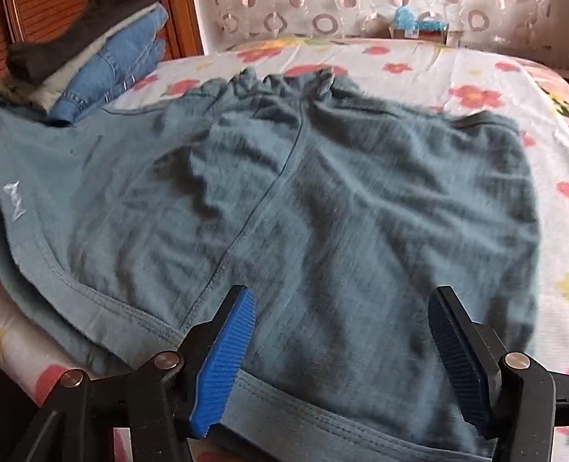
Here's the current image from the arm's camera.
- Quick one: depth of the point at <533, 344>? Round it. Don't use digits.
- eleven centimetres
- Compare the point at <424, 408> with the point at <256, 267>: which one is closer to the camera?
- the point at <424, 408>
- Of the point at <200, 44> and the point at <394, 85>, which sits deeper in the scene?
- the point at <200, 44>
- Checking: how far is the point at <194, 283> from my camera right now? Round it. Don't use digits.
- seventeen centimetres
- 6 centimetres: is the point at <432, 282> farther than that from the camera? Answer yes or no.
- yes
- distance from the point at <200, 44> to the point at <194, 283>? Round it. Don't use digits.
- two hundred thirty-nine centimetres
- What's the 3D distance the point at <394, 85> to the point at <424, 408>? Round it. Don't use digits.
- thirty-one centimetres
